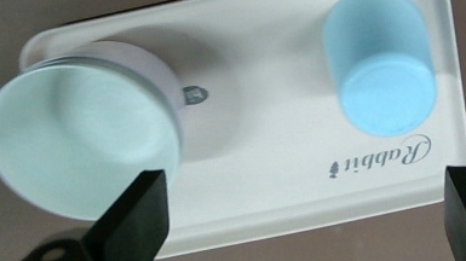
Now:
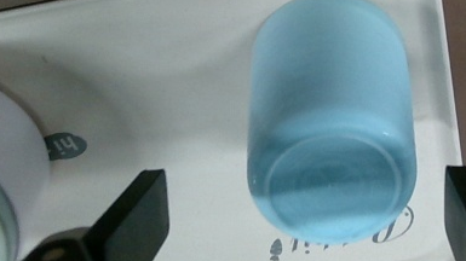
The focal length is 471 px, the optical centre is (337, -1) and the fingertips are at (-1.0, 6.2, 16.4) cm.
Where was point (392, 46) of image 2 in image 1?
[418, 21]
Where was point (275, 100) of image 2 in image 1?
[348, 53]
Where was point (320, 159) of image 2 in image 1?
[381, 81]
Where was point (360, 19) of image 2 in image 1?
[396, 4]
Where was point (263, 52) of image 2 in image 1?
[335, 27]
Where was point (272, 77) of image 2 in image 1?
[345, 40]
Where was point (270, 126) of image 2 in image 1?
[347, 67]
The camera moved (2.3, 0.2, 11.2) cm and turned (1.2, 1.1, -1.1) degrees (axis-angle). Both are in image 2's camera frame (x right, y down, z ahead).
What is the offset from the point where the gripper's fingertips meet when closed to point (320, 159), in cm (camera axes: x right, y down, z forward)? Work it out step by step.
Match in image 1: (381, 81)
Lens distortion: small
Corrected for the turn = (381, 81) rotated by (-1.2, -1.1, 1.1) degrees = (370, 92)
Parallax in y = 92 − 159 = -67 px
Pixels from centre = 92 − (-1) = 93 px
Depth = (focal length × move down − pixels from centre × move ahead) / parallax = (471 × 0.2 − 93 × 11.2) / (-67) = (94.2 − 1041.6) / (-67) = -947.4 / (-67) = 14.1 cm
Right of the camera = (x − centre x) × depth / focal length = (320 − 337) × 14.1 / 471 = -0.5 cm
Down from the camera = (y − centre y) × depth / focal length = (159 − (-1)) × 14.1 / 471 = 4.8 cm
From the fingertips = (right, down, depth) − fingertips = (-0.5, 4.8, 14.1) − (-1.0, 6.2, 16.4) = (0.5, -1.4, -2.3) cm
Between the fingers? maybe
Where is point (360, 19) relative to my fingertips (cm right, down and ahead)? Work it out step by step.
Match in image 1: (396, 4)
Lens distortion: small
Corrected for the turn = (396, 4) rotated by (-1.2, -1.1, 1.1) degrees = (387, 15)
Parallax in x = 387 − 360 = 27 px
Pixels from centre = 387 − 337 = 50 px
Depth = (focal length × move right − pixels from centre × move ahead) / parallax = (471 × 2.3 − 50 × 11.2) / 27 = (1083.3 − 560) / 27 = 523.3 / 27 = 19.4 cm
Right of the camera = (x − centre x) × depth / focal length = (360 − 337) × 19.4 / 471 = 0.9 cm
Down from the camera = (y − centre y) × depth / focal length = (19 − (-1)) × 19.4 / 471 = 0.8 cm
From the fingertips = (right, down, depth) − fingertips = (0.9, 0.8, 19.4) − (-1.0, 6.2, 16.4) = (1.9, -5.4, 3.0) cm
Between the fingers? no
